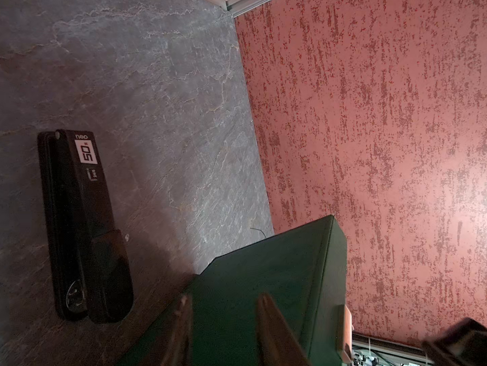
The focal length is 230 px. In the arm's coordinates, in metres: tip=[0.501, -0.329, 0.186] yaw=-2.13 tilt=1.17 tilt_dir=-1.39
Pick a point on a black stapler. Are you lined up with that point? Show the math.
Black stapler: pixel (91, 275)
Where the gripper would land, going straight down: (36, 267)
Offset right in the image ≈ 0.017 m
Offset up in the image ≈ -0.004 m
Image right, in the arm's axes = (cos(yaw), sin(yaw)) = (cos(-2.13), sin(-2.13)) = (-0.531, -0.848)
Image up, in the arm's axes = (-sin(yaw), cos(yaw)) = (0.848, -0.531)
Move = offset right × image right + offset up × image up = 0.017 × (-0.531, -0.848) + (-0.004) × (0.848, -0.531) = (-0.012, -0.012) m
Target = tip + move = (0.501, -0.329) + (-0.012, -0.012) = (0.489, -0.341) m
Distance to move = √((-0.012)² + (-0.012)²) = 0.017 m
Lined up (within 0.02 m)? 0.017 < 0.02, so yes
